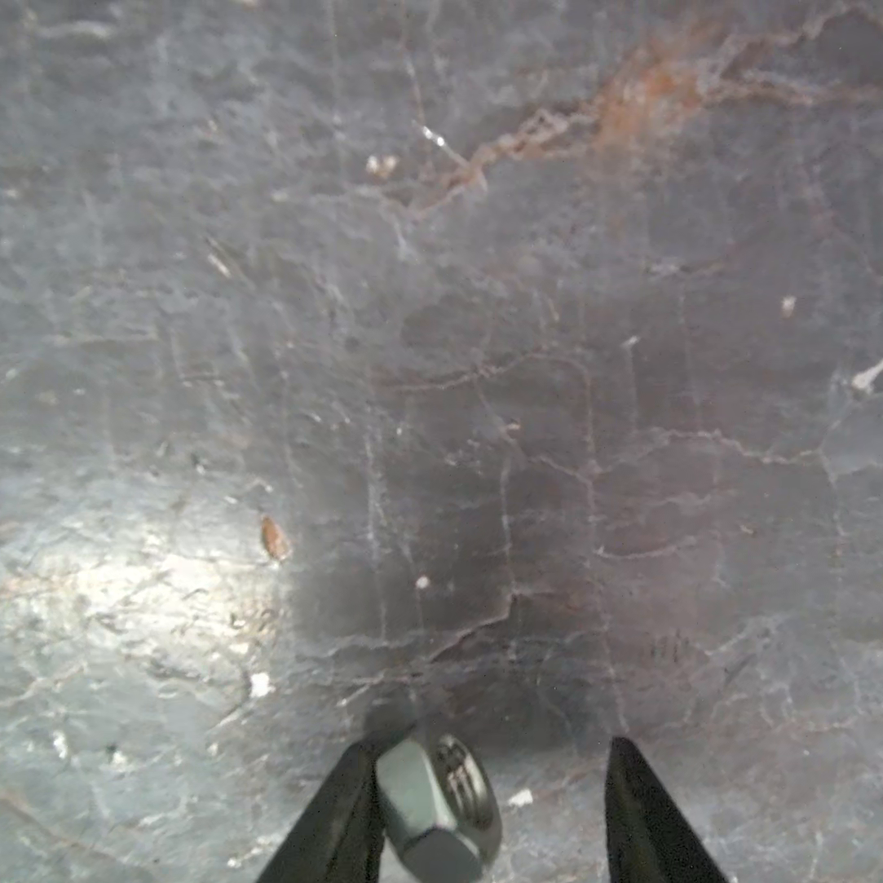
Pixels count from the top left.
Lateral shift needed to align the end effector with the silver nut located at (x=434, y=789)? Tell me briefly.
About 0.3 inches left, I think.
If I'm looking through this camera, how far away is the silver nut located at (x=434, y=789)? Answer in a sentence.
I'd say 3.3 inches.
